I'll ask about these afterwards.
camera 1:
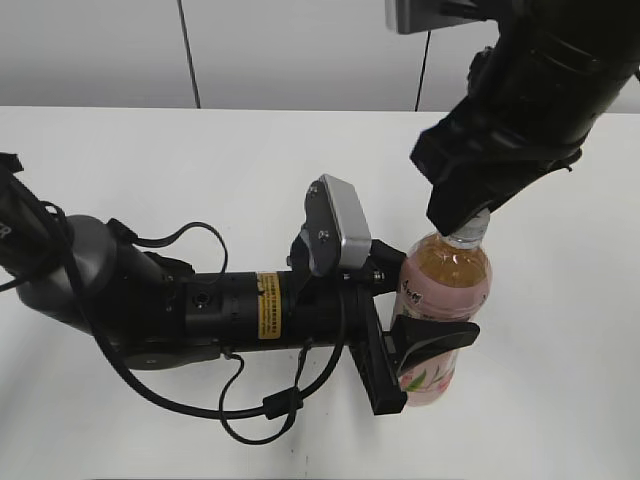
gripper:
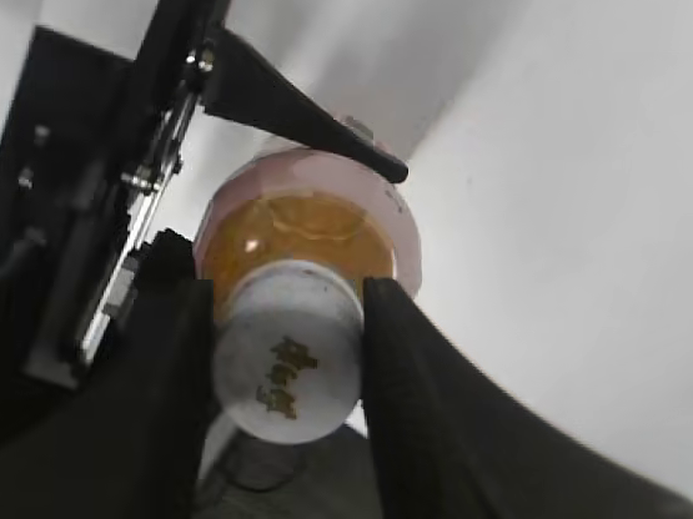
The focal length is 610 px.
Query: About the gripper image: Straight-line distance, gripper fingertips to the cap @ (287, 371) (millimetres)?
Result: 17 millimeters
